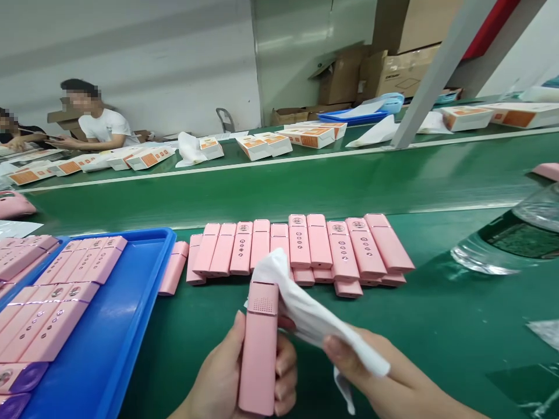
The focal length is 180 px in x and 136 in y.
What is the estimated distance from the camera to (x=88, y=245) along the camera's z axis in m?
0.286

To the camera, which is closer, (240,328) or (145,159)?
(240,328)

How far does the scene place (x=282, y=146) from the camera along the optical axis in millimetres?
751

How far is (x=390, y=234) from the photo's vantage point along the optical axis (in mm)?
325

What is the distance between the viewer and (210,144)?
77.5cm

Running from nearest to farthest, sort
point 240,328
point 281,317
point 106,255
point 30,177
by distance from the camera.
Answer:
point 240,328
point 281,317
point 106,255
point 30,177

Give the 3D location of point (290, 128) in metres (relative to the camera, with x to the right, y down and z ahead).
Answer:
(0.041, -0.513, 0.912)

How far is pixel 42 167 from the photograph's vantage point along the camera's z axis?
67.3cm

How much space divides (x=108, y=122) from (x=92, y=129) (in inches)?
7.26

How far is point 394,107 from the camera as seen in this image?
3.773 feet

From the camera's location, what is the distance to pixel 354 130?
1032 mm

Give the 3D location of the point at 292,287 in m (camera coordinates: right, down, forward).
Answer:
(0.010, 0.096, 0.177)

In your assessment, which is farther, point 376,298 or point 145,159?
point 145,159

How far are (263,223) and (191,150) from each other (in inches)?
26.67

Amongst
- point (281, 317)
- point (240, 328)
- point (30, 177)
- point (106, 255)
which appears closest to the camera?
point (240, 328)

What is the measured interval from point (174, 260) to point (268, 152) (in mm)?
640

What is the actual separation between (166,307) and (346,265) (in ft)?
0.908

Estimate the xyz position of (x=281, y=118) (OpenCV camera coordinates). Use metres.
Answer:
(0.005, -1.624, 2.544)

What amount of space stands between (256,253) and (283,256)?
2.97 inches

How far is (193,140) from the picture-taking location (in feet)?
2.712

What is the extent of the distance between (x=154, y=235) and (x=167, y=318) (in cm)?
19.5

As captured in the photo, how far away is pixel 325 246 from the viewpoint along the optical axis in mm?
301

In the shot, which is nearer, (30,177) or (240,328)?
(240,328)
